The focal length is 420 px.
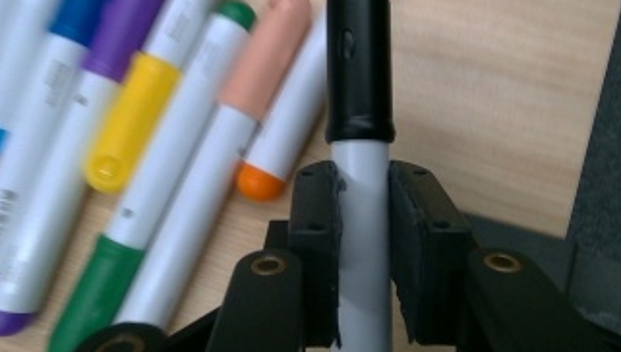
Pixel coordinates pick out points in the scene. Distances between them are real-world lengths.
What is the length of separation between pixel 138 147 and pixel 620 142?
0.882 meters

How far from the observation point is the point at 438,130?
14.3 centimetres

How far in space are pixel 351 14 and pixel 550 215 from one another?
0.322ft

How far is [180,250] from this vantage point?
0.441 ft

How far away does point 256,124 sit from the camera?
0.139 meters

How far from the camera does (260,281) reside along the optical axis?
0.066m

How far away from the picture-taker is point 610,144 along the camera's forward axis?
75.4cm

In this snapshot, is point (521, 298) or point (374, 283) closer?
point (521, 298)

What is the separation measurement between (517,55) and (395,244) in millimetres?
96

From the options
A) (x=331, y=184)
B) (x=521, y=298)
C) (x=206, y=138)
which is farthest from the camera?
(x=206, y=138)

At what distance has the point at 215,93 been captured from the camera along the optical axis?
5.53 inches

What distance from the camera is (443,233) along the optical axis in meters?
0.071

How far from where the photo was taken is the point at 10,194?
140 mm

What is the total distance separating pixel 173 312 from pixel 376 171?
0.088m

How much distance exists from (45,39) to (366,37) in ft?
0.400

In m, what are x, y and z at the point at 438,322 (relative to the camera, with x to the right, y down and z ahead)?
(0.023, 0.026, 0.075)

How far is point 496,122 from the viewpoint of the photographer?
142 millimetres

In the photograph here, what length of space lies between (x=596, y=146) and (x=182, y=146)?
2.773ft

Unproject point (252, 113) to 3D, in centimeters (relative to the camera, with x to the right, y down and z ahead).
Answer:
(-1.9, -2.0, 13.7)

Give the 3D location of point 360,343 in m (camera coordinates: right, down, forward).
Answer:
(0.011, 0.035, 0.089)

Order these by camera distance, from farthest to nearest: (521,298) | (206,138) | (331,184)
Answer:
(206,138) > (331,184) > (521,298)

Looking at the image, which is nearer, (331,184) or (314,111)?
(331,184)

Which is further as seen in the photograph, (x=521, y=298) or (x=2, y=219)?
(x=2, y=219)
